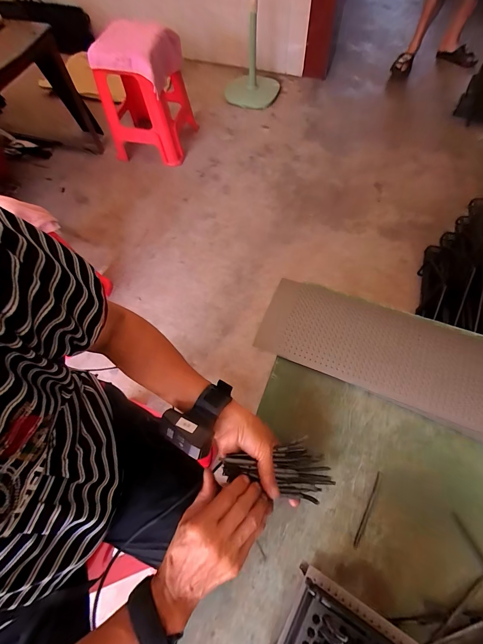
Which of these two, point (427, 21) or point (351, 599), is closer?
point (351, 599)

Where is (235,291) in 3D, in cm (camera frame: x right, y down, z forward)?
(-2.3, -12.3, 121.2)

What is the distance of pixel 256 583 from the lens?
0.368 metres

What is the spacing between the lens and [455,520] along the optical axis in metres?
0.392

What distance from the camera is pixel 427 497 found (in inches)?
15.96

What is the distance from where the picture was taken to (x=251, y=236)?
1.340 metres

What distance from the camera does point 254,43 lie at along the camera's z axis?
1.511m

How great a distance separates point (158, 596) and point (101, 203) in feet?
4.945

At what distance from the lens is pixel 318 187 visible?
4.786 feet

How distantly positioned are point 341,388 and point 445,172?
5.086 ft

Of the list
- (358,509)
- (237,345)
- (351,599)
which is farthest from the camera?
(237,345)

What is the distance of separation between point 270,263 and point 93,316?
39.33 inches

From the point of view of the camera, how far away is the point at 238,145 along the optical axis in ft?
5.304

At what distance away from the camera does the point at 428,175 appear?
4.773 feet

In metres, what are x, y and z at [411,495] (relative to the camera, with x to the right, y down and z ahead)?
(0.230, 0.235, 0.406)

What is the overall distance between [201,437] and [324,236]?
1.188 meters

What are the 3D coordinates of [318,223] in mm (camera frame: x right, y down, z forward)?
(357, -461, 1402)

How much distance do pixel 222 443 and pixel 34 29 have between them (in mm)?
1630

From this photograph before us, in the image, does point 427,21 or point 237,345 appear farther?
point 427,21

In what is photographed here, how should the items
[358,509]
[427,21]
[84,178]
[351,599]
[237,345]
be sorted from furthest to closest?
[427,21], [84,178], [237,345], [358,509], [351,599]

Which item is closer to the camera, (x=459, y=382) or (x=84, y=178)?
(x=459, y=382)

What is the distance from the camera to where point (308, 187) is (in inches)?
57.65

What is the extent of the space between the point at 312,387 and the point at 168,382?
21.9 centimetres
